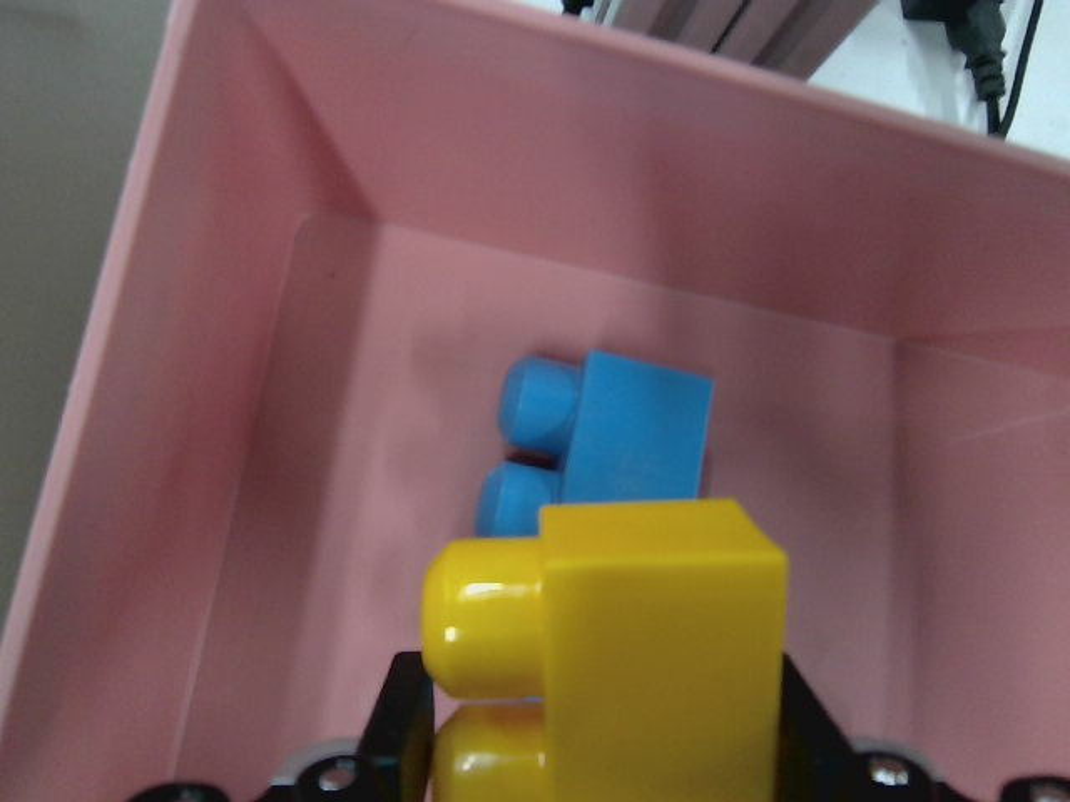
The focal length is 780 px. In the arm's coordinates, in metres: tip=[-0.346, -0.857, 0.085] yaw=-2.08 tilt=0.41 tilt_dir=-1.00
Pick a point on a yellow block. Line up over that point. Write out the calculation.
Yellow block: pixel (609, 644)
Spot straight below the gripper: (599, 681)
Offset right in the image: about -0.009 m
Offset up in the image: about 0.010 m
Image right, in the arm's axes = (cos(yaw), sin(yaw)) = (cos(-2.08), sin(-2.08)) = (-0.487, -0.873)
Image up, in the arm's axes = (-sin(yaw), cos(yaw)) = (0.873, -0.487)
Move = offset right * image right + offset up * image up = -0.009 * (-0.487, -0.873) + 0.010 * (0.873, -0.487) = (0.013, 0.003) m
Goal = tip + move = (-0.346, -0.857) + (0.013, 0.003) = (-0.333, -0.854) m
Distance to move = sqrt(0.013^2 + 0.003^2) = 0.013 m
Lined up before the move (within 0.02 m)? 0.013 < 0.02, so yes
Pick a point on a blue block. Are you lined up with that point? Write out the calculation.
Blue block: pixel (629, 433)
Spot straight below the gripper: (599, 681)
Offset right in the image: about 0.023 m
Offset up in the image: about 0.062 m
Image right, in the arm's axes = (cos(yaw), sin(yaw)) = (cos(-2.08), sin(-2.08)) = (-0.487, -0.873)
Image up, in the arm's axes = (-sin(yaw), cos(yaw)) = (0.873, -0.487)
Move = offset right * image right + offset up * image up = 0.023 * (-0.487, -0.873) + 0.062 * (0.873, -0.487) = (0.043, -0.050) m
Goal = tip + move = (-0.346, -0.857) + (0.043, -0.050) = (-0.303, -0.907) m
Distance to move = sqrt(0.043^2 + (-0.050)^2) = 0.066 m
Lined up (within 0.02 m)? 0.066 >= 0.02, so no
